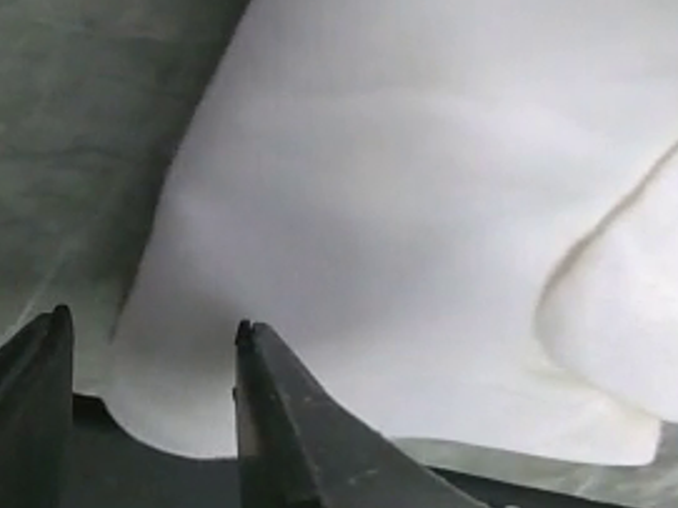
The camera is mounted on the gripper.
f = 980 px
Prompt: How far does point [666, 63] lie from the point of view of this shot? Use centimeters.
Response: Roughly 16.1 cm.

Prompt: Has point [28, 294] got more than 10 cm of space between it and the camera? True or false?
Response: True.

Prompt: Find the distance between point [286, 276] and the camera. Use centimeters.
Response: Roughly 16.1 cm.

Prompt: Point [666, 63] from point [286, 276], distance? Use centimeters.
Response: Roughly 6.8 cm.

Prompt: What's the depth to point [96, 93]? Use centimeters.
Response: Roughly 13.7 cm.

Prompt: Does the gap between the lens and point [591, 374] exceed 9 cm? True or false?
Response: True.

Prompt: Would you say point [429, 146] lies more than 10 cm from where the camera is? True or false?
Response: True.

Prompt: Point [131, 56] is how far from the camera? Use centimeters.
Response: Roughly 13.4 cm.

